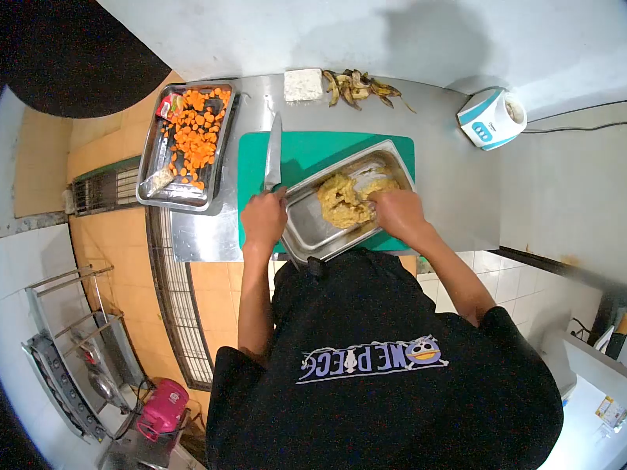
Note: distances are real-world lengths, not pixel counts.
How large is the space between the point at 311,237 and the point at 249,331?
0.28 meters

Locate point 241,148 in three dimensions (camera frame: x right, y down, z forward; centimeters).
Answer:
(-18.3, -21.1, 55.1)

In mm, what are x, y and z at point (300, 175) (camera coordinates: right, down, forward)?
(-33, -142, 563)

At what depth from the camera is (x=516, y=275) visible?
1.36 m

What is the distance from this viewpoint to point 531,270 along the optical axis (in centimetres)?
135.3

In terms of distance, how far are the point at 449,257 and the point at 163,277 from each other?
1.65 m

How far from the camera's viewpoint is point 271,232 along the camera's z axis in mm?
425

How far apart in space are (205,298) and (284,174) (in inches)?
45.78

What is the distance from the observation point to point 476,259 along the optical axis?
139.2 centimetres

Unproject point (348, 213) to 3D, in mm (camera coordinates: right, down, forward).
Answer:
(84, -51, 566)

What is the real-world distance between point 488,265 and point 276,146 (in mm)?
1638

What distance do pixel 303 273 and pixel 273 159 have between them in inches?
11.08

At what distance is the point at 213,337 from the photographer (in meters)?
1.37

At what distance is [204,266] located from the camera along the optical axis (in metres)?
1.35

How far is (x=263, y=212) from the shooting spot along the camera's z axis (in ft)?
1.43

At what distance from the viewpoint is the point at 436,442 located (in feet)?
0.86

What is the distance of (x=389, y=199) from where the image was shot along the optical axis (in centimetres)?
43.3

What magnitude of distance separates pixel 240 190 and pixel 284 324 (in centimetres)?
33.8
